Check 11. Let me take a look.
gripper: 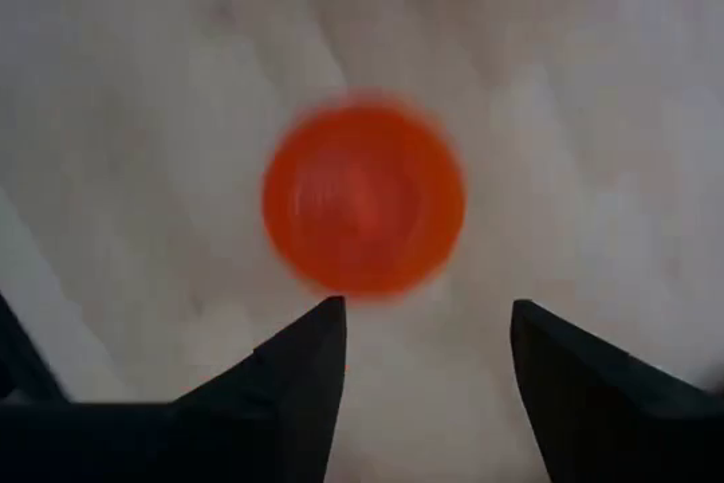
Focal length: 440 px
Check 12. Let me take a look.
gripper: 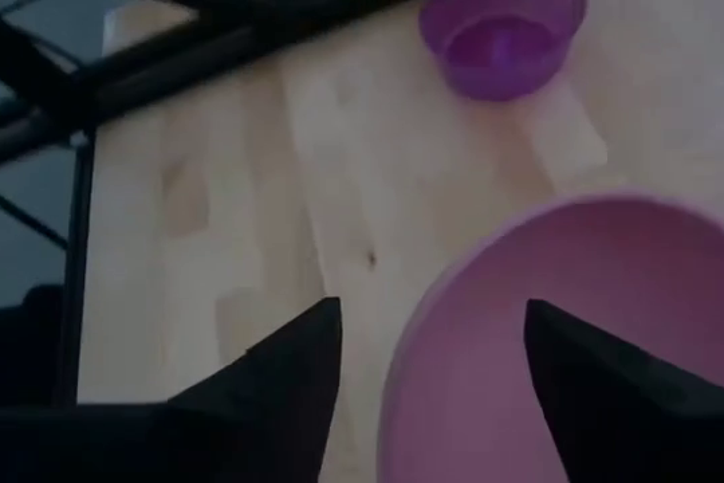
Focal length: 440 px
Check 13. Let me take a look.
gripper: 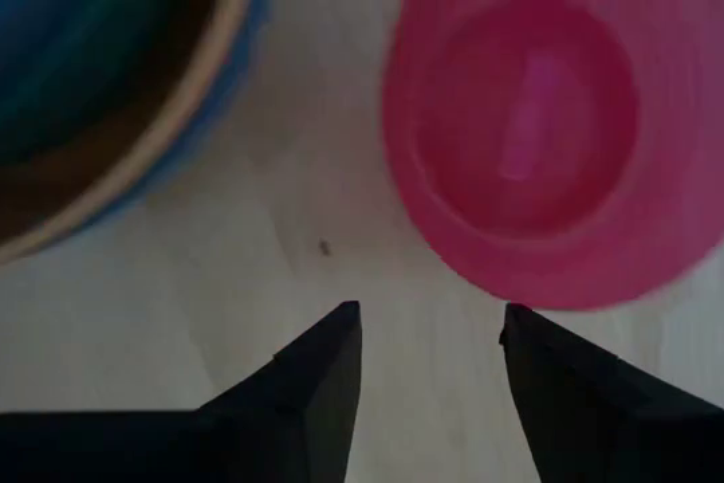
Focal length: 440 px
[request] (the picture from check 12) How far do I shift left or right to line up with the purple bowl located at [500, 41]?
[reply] About 8.4 cm to the right, I think.
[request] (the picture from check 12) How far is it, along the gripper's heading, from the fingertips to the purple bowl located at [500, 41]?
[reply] That'd be 29.7 cm.
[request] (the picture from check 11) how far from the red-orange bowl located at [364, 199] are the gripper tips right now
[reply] 19.2 cm.
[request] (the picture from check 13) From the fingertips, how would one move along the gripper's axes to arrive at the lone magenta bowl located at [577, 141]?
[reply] 6.4 cm to the right, 3.3 cm up and 7.7 cm forward to reach the lone magenta bowl located at [577, 141].
